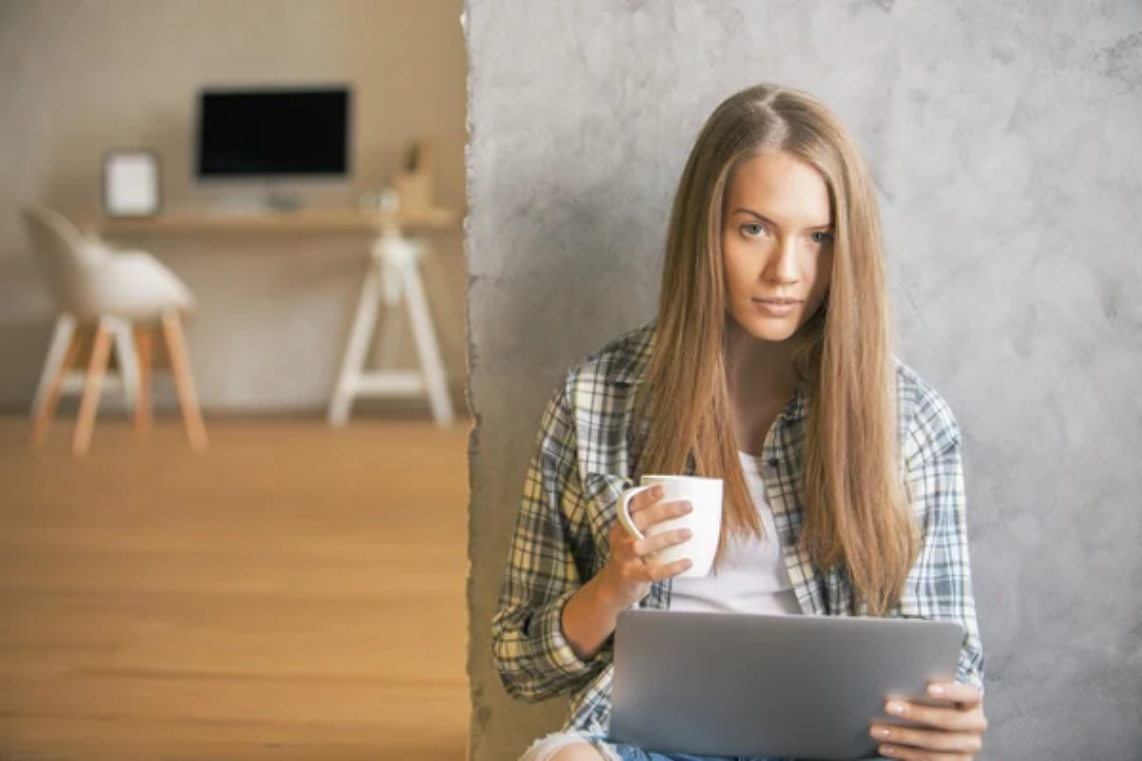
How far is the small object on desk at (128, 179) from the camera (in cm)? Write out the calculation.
Edges: (131, 150), (131, 216)
Actual size ≈ 30.5 cm
Apparent size = 216 - 150 = 66 px
Focal length ≈ 1410 px
Distance = focal length × actual size / apparent size = 1410 × 30.5 / 66 = 651.6 cm
